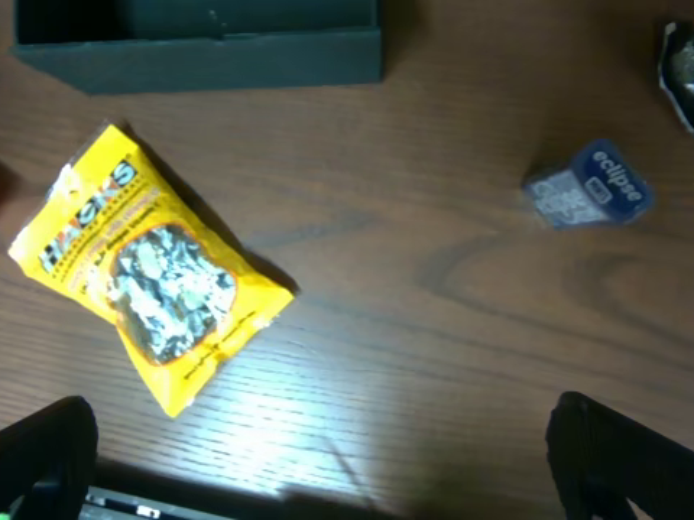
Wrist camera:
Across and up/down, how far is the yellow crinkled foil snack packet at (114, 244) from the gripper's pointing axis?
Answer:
Left by 12.8 cm; down by 4.3 cm
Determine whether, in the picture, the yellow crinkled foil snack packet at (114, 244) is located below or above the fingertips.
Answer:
Above
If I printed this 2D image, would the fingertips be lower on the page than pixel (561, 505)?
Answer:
No
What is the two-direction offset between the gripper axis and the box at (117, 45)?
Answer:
Left by 10.3 cm; up by 7.1 cm
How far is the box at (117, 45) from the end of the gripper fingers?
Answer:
22.6 cm
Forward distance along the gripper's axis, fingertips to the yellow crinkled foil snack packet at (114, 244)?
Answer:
19.6 cm
